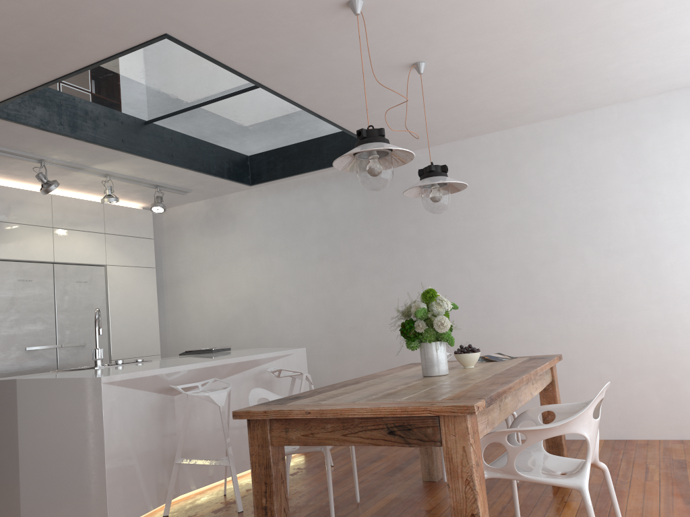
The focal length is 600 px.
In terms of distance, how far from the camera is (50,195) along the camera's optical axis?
5.33m

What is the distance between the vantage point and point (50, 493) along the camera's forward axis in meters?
3.24

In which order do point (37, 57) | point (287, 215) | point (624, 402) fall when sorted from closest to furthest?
point (37, 57)
point (624, 402)
point (287, 215)

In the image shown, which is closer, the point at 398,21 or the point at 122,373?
the point at 398,21

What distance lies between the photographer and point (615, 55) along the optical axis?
12.0ft

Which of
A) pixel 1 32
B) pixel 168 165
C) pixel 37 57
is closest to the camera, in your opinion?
pixel 1 32

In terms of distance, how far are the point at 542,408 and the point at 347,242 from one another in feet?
10.3

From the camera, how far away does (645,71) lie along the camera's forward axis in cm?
397

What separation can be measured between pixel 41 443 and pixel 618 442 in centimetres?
381

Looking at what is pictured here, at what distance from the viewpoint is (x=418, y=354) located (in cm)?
518

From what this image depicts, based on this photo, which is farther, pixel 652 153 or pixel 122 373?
pixel 652 153

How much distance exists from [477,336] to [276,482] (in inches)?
118

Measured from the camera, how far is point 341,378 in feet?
18.1

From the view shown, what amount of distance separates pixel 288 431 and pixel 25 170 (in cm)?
373

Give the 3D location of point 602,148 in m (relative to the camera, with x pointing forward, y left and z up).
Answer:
(4.58, -1.97, 0.84)

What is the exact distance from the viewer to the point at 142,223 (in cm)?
625

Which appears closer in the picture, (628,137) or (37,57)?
(37,57)

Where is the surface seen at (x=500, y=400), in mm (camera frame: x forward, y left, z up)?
(2377, -620, -567)

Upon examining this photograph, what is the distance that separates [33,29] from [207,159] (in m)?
2.68

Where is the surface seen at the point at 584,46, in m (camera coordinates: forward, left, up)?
(3.49, -1.40, 1.24)

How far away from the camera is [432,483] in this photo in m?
3.72

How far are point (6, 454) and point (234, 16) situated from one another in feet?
8.80

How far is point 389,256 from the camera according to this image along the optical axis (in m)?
5.36
